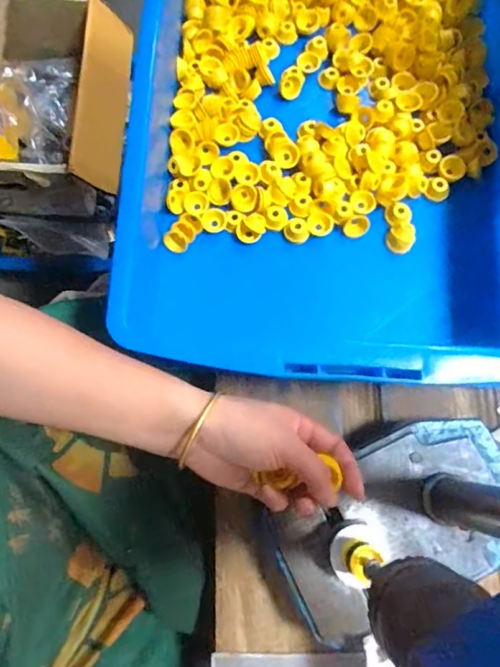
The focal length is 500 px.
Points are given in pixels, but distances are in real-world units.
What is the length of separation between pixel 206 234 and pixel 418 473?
0.281 m

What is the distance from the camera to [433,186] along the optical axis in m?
0.490

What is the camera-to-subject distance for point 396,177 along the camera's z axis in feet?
1.582

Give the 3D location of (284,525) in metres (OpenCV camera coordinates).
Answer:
(0.026, 0.150, 0.398)

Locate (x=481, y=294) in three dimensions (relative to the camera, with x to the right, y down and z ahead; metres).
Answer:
(0.203, -0.036, 0.455)

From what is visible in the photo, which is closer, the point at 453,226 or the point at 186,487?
the point at 186,487

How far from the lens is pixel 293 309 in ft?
1.599

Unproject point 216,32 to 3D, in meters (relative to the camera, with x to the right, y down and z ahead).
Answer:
(-0.036, -0.312, 0.507)

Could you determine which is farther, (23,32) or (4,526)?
(23,32)

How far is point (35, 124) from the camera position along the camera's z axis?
80.6 cm

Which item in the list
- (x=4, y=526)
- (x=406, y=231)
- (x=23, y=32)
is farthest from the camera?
(x=23, y=32)

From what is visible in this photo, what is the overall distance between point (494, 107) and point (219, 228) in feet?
0.963

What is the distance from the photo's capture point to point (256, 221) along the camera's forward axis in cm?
47.8

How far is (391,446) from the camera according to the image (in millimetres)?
411

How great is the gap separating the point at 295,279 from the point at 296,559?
24.6 cm

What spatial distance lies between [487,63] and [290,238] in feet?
0.897

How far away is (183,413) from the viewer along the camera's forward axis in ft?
1.075

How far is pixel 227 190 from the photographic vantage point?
1.571 feet

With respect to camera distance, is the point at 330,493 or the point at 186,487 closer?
the point at 330,493

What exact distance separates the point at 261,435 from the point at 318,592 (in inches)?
5.77

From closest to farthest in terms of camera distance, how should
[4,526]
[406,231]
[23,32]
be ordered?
[4,526] → [406,231] → [23,32]

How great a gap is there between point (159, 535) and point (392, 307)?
0.292 meters

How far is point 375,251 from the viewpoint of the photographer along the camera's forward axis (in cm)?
48.7
